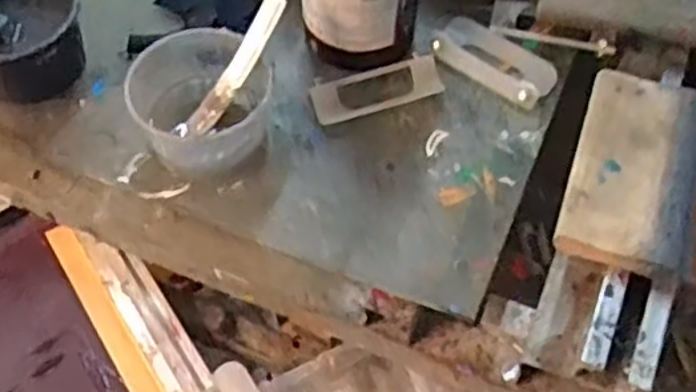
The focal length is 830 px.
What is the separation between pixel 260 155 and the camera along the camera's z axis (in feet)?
2.31

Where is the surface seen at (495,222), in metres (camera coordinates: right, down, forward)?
(0.118, 0.021, 0.665)

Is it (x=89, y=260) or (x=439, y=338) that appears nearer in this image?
(x=439, y=338)

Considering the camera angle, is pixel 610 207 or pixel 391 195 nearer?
pixel 610 207

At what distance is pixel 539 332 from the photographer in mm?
616

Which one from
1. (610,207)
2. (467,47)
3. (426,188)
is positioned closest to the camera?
(610,207)

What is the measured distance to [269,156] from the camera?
70.6 cm

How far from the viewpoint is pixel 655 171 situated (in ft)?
2.08

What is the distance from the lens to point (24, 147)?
73.1 cm

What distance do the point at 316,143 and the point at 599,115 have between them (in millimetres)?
235

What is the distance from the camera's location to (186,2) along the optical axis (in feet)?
2.52

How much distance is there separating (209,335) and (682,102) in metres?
0.45

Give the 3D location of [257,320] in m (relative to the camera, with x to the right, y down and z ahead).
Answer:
(-0.080, 0.110, 0.738)

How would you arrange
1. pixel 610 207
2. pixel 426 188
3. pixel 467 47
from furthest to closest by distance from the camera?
pixel 467 47, pixel 426 188, pixel 610 207

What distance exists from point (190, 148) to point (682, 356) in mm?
1066

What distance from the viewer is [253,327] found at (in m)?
0.74

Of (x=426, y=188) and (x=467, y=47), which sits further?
(x=467, y=47)

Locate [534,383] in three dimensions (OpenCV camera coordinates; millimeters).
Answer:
(141, 142, 630)

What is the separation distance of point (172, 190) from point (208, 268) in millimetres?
74

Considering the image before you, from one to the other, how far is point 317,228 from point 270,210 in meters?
0.04

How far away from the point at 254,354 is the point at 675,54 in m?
0.46

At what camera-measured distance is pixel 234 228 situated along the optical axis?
26.56 inches

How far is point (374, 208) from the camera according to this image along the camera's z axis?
681 mm
